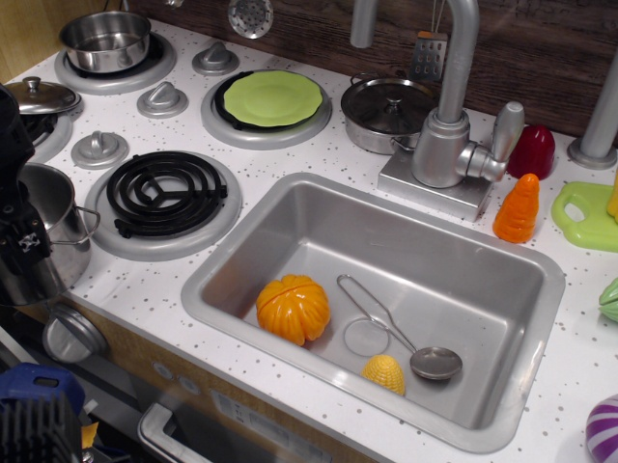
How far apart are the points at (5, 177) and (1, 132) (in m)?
0.03
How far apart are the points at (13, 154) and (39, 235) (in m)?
0.05
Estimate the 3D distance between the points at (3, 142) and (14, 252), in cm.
6.2
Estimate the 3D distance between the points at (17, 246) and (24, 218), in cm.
1.9
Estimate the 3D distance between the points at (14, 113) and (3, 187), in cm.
4.1
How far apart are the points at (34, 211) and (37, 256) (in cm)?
4.4
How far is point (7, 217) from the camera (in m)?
0.31
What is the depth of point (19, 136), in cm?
33.0
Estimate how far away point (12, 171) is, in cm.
33.0
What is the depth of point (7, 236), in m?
0.33
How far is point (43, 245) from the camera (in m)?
0.36
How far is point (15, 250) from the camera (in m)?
0.34
